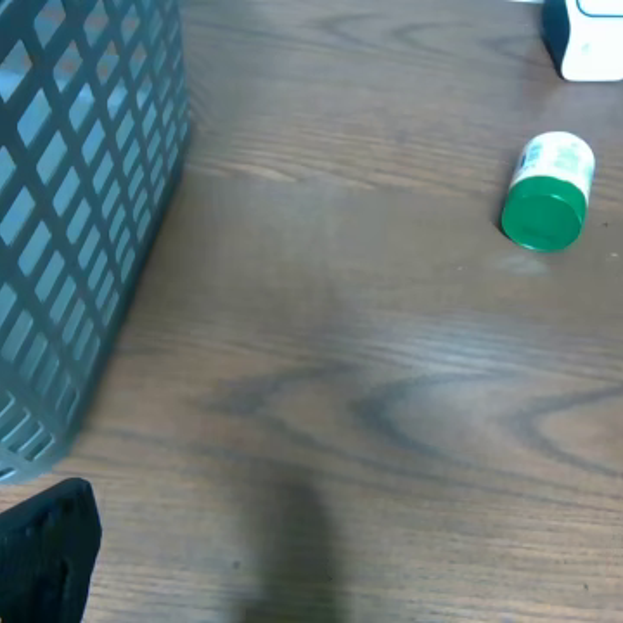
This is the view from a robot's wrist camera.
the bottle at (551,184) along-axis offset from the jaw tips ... 37.8 centimetres
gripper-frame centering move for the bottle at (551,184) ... right 15.2 centimetres, down 3.4 centimetres
